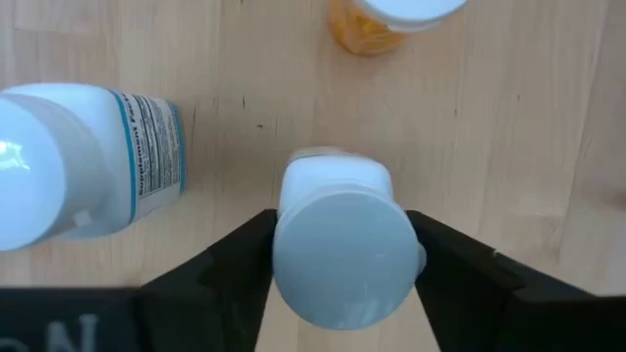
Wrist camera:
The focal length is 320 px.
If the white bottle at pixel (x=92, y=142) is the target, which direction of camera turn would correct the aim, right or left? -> Left
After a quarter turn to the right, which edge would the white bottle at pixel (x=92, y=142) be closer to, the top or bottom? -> Top
